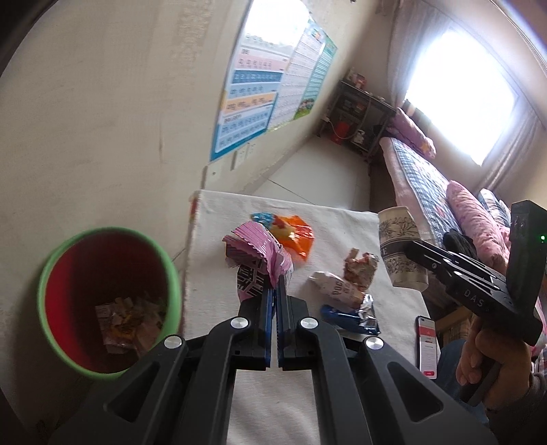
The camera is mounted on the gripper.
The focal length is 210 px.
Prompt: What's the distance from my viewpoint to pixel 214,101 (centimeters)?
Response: 43.4 centimeters or so.

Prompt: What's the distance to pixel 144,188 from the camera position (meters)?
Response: I'd say 0.387 meters.

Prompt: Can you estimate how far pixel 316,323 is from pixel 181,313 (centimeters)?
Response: Just about 24.2 centimeters.

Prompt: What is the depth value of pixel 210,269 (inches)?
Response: The depth is 12.5 inches.

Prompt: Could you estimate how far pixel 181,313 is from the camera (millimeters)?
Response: About 255 millimeters.

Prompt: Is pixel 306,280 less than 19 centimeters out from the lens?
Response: No

